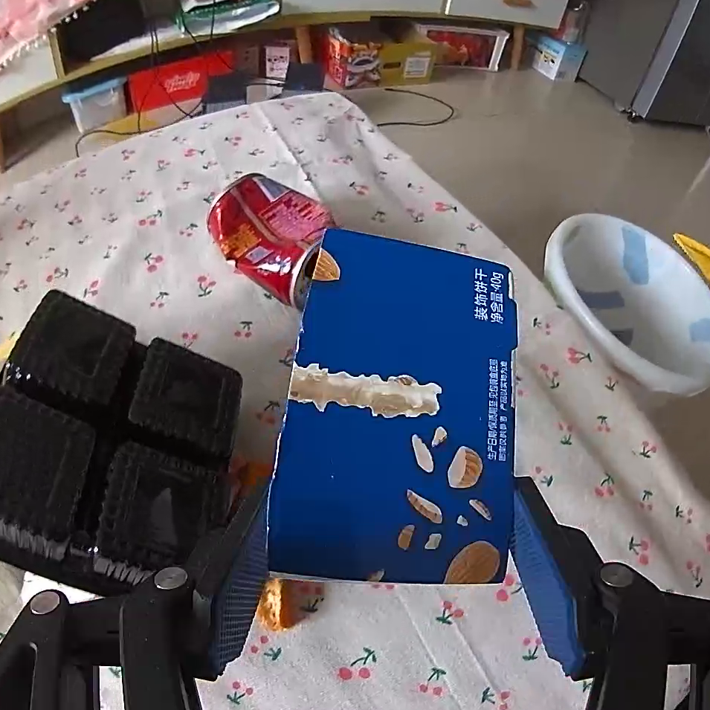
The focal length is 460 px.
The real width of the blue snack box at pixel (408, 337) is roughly 5.5 cm.
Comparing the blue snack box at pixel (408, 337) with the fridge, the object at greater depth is the fridge.
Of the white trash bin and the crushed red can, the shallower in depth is the crushed red can.
